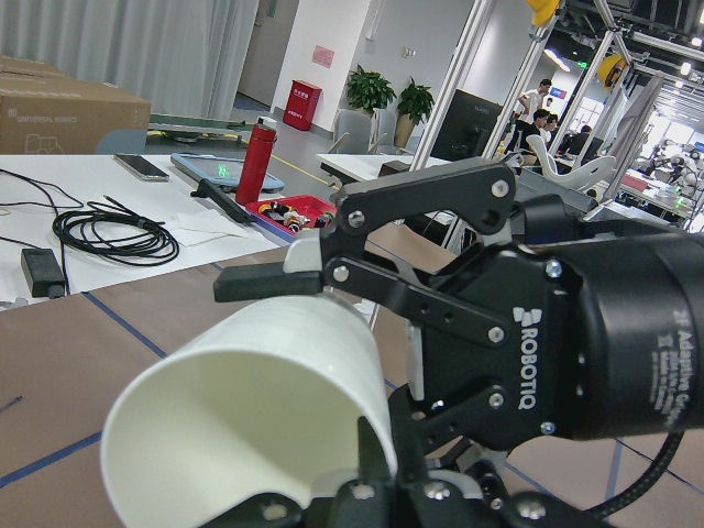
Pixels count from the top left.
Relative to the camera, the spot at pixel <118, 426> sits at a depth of 15.3 cm.
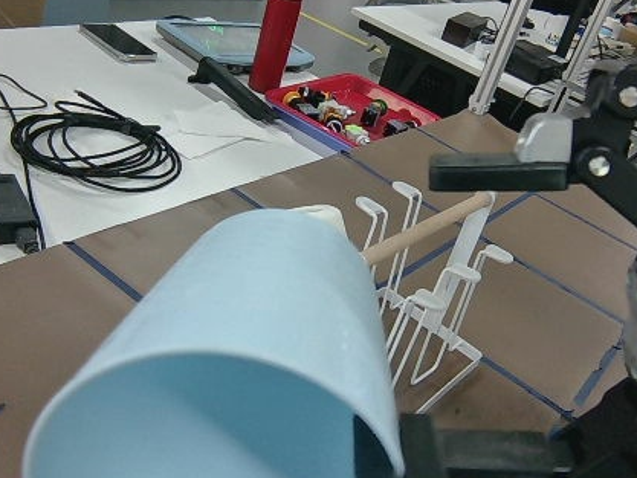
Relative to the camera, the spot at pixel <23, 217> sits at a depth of 81.9 cm.
